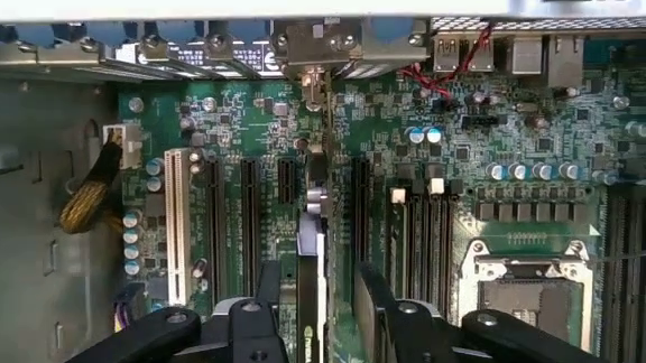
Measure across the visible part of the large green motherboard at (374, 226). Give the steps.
Real span ≈ 26.9 cm
Edges: (133, 248), (605, 206)
Span in pixels = √((605 - 133)² + (248 - 206)²) = 474 px
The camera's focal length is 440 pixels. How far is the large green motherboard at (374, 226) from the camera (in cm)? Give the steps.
Distance from the camera = focal length · real span / span in pixels = 440 · 26.9 / 474 = 25.0 cm
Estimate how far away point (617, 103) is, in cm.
24.2
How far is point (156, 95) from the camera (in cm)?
24.9
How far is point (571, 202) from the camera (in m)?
0.25
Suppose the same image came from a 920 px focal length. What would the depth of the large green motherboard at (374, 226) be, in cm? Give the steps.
Distance from the camera = focal length · real span / span in pixels = 920 · 26.9 / 474 = 52.2 cm
